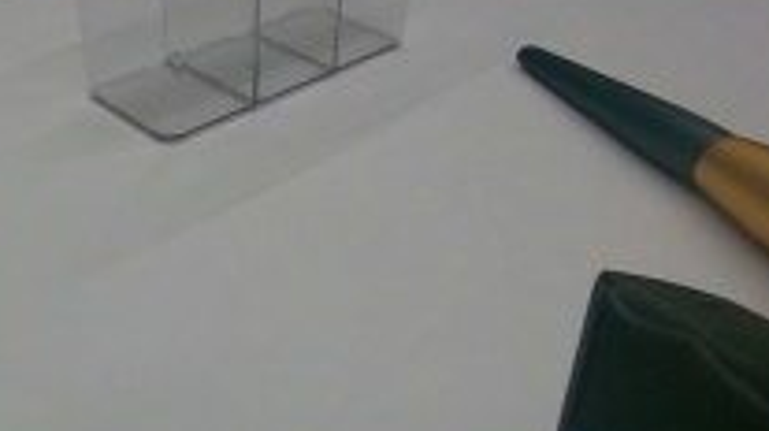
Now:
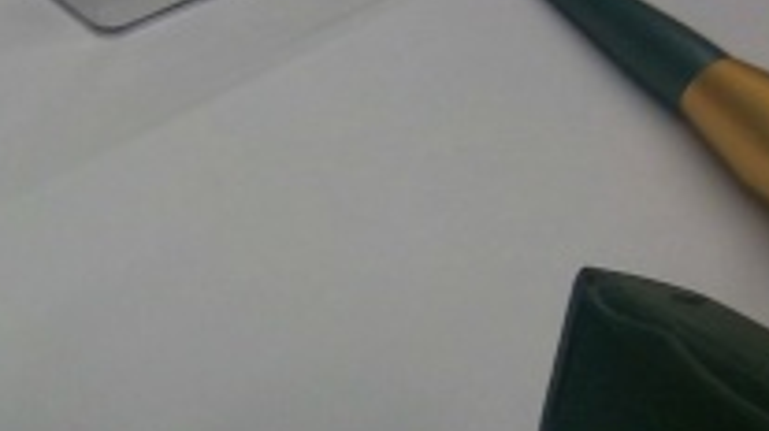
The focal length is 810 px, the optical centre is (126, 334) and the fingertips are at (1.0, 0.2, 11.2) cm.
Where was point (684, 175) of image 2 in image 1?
[705, 238]
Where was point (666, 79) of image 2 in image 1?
[677, 158]
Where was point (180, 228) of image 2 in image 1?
[239, 298]
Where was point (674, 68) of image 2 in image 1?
[683, 148]
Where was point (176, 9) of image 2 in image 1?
[227, 119]
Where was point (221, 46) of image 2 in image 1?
[269, 148]
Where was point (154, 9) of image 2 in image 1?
[208, 119]
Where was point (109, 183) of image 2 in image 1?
[174, 263]
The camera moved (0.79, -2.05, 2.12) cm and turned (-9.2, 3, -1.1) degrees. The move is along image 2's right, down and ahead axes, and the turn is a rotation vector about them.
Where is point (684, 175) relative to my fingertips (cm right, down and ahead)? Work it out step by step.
Same point in image 1: (705, 238)
Lens distortion: small
Corrected for the turn = (705, 238) rotated by (9.2, -3, 1.1) degrees = (663, 119)
Disparity in y = 119 - 175 = -56 px
Pixels from centre = 119 - 334 = -215 px
Depth = (focal length · move down - pixels from centre · move ahead) / disparity = (810 · (-2.05) - (-215) · 2.12) / (-56) = (-1660.5 - (-455.8)) / (-56) = -1204.7 / (-56) = 21.5 cm
Right of the camera ≈ 15.0 cm
Down from the camera ≈ -4.3 cm
From the fingertips = (right, down, depth) - fingertips = (15.0, -4.3, 21.5) - (1.0, 0.2, 11.2) = (14.0, -4.5, 10.3) cm
Between the fingers? no
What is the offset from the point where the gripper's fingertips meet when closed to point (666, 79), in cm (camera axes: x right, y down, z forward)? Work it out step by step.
Same point in image 1: (677, 158)
Lens distortion: small
Corrected for the turn = (677, 158) rotated by (9.2, -3, 1.1) degrees = (646, 35)
Disparity in y = 35 - 79 = -44 px
Pixels from centre = 35 - 334 = -299 px
Depth = (focal length · move down - pixels from centre · move ahead) / disparity = (810 · (-2.05) - (-299) · 2.12) / (-44) = (-1660.5 - (-633.88)) / (-44) = -1026.62 / (-44) = 23.3 cm
Right of the camera ≈ 15.7 cm
Down from the camera ≈ -7.5 cm
From the fingertips = (right, down, depth) - fingertips = (15.7, -7.5, 23.3) - (1.0, 0.2, 11.2) = (14.7, -7.7, 12.1) cm
Between the fingers? no
